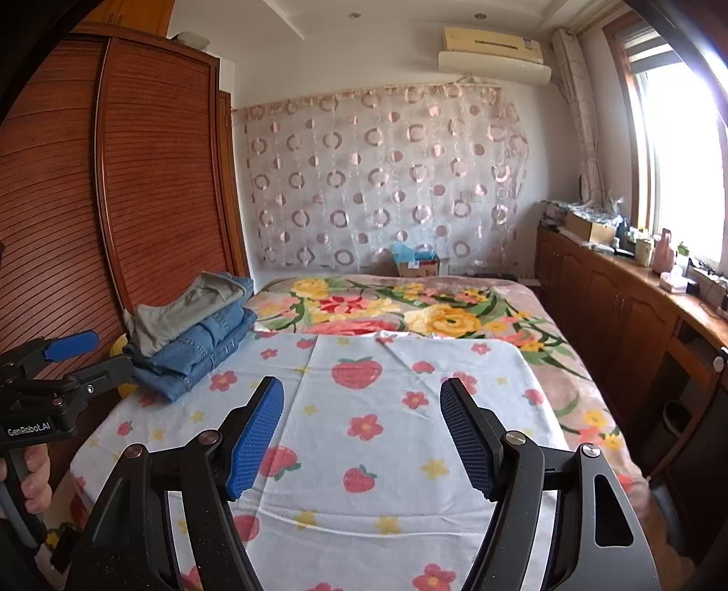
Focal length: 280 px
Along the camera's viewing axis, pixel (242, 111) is 1.80m out.
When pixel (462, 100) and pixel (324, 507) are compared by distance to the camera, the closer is pixel (324, 507).
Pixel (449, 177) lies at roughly 1.84m from the camera.
